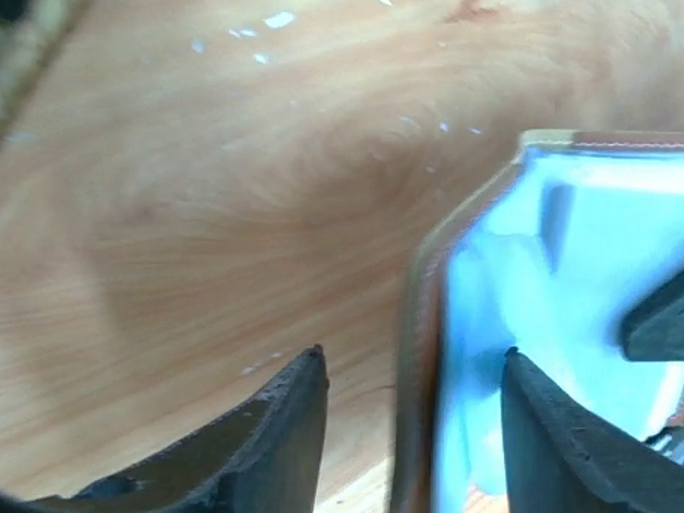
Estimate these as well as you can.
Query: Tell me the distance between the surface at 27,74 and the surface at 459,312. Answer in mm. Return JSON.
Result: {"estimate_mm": 94}
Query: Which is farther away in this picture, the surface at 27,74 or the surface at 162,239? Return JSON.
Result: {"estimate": "surface at 162,239"}
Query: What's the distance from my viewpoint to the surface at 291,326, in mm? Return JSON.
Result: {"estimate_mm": 204}
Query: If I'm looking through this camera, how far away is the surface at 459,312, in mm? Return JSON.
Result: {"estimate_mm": 145}
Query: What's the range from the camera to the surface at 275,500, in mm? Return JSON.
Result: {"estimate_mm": 93}
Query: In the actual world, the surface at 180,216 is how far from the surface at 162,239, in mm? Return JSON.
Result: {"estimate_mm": 8}
